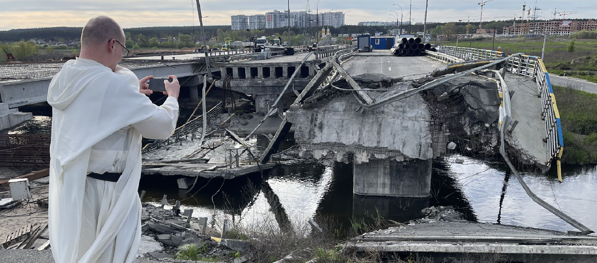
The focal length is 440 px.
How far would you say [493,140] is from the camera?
1428 centimetres

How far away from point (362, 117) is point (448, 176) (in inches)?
283

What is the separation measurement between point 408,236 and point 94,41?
31.6ft

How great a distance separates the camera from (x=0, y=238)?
1062cm

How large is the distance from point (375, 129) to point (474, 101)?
3.48 m

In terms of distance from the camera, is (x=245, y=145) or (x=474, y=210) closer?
(x=474, y=210)

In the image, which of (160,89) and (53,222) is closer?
(53,222)

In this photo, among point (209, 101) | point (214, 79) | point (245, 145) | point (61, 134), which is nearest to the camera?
point (61, 134)

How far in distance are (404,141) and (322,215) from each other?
160 inches

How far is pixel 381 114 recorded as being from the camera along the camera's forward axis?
15.9m

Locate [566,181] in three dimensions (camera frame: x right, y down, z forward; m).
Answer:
(12.01, 2.24, 19.66)

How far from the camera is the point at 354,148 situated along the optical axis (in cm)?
1631

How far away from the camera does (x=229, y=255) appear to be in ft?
28.4

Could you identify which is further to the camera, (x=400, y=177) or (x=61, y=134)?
(x=400, y=177)

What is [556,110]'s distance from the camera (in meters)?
11.3

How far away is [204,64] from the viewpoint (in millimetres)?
39406

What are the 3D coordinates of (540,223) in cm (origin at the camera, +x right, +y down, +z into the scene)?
(827, 313, 1495)

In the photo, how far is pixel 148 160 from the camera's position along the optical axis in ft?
73.5

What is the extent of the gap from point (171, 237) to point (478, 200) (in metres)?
12.8

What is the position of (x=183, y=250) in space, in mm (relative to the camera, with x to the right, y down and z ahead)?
(-2378, 2456, 9086)

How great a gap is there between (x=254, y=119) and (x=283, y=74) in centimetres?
448

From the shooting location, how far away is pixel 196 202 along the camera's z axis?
59.4 ft

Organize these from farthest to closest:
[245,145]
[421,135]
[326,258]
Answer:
[245,145]
[421,135]
[326,258]
